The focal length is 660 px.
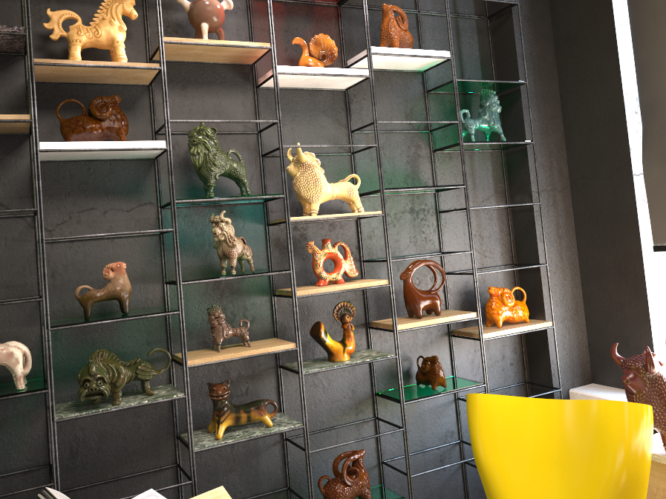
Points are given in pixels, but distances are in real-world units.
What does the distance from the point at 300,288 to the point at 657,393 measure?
1.57 metres

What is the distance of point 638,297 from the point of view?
3.45 m

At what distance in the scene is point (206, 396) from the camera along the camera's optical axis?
3.02 meters

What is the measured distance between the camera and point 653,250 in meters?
3.43

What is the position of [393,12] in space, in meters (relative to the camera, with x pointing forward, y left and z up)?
(3.26, -0.31, 1.20)

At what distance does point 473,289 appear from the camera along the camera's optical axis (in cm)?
368

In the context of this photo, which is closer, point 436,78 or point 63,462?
point 63,462

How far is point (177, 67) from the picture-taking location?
2991 millimetres

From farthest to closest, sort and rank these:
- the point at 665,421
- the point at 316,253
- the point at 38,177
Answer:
1. the point at 316,253
2. the point at 665,421
3. the point at 38,177

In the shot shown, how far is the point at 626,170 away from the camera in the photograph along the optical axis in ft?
11.2

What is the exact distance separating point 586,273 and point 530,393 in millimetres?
761

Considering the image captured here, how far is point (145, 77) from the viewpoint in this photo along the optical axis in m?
2.80

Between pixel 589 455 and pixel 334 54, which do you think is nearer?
pixel 589 455

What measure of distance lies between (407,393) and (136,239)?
1.50 meters

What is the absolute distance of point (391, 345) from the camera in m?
3.44

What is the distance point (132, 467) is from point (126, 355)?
18.5 inches

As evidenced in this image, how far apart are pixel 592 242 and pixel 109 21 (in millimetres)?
2749

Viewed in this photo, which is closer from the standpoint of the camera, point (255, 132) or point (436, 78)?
point (255, 132)

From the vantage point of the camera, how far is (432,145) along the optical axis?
3.59m

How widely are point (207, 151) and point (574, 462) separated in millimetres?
1859

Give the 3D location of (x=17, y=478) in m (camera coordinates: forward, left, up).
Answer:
(2.68, 1.24, -0.90)

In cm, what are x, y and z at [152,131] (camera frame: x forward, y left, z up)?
(293, 81, 53)

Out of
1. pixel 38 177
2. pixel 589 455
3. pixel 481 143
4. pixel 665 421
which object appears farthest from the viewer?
pixel 481 143
